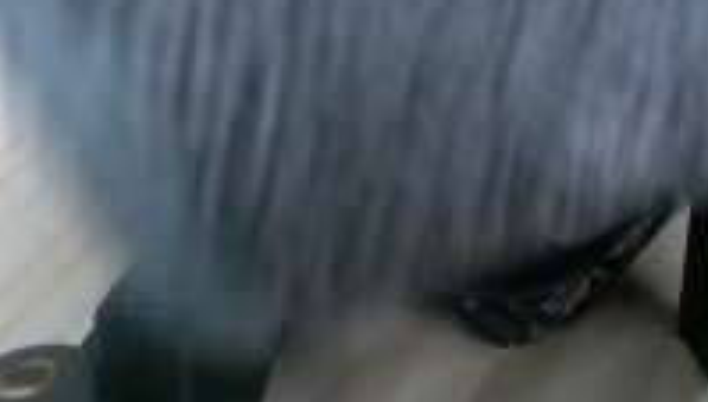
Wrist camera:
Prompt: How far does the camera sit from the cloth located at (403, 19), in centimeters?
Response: It's about 6.5cm away.

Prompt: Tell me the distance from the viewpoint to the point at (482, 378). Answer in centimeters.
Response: Close to 10.5cm.

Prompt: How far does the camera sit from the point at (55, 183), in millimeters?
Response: Roughly 124mm.

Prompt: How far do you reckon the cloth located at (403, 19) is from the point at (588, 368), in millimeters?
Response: Just about 61mm.

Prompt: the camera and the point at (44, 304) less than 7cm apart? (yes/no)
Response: No

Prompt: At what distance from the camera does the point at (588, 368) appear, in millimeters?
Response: The point at (588, 368) sits about 104mm away.

